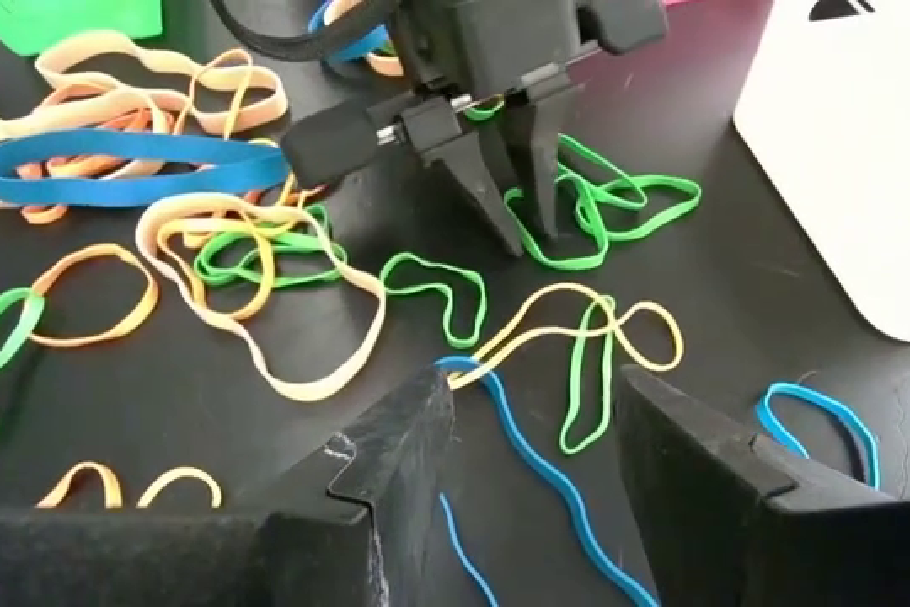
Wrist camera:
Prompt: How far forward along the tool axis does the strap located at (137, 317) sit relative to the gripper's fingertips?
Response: 15 centimetres

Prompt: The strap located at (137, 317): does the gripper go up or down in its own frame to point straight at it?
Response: down

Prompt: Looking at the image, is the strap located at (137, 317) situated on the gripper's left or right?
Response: left

